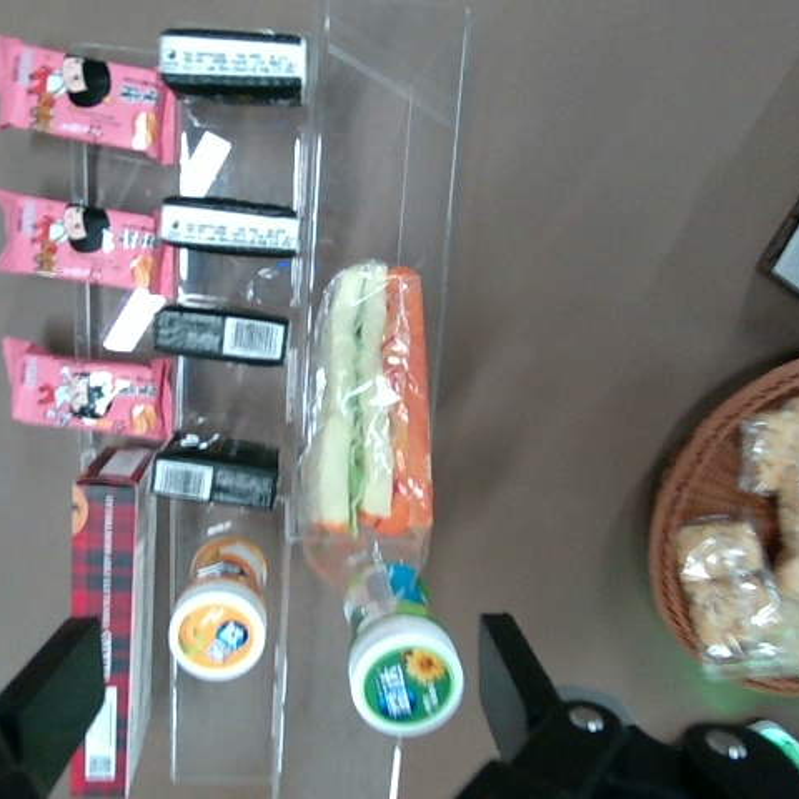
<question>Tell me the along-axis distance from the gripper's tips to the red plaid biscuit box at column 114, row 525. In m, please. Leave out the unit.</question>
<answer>0.244</answer>
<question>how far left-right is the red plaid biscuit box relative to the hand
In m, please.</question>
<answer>left by 0.133</answer>
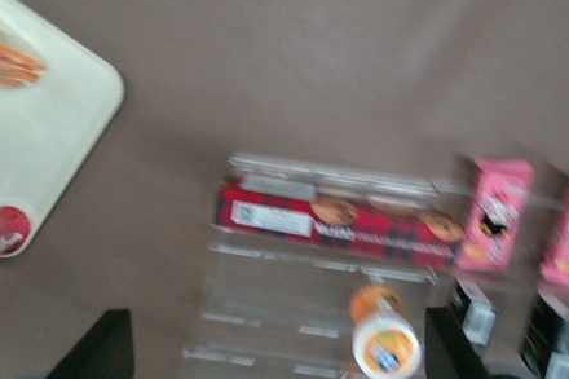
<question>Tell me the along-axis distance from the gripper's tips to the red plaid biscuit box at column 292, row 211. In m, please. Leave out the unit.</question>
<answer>0.312</answer>
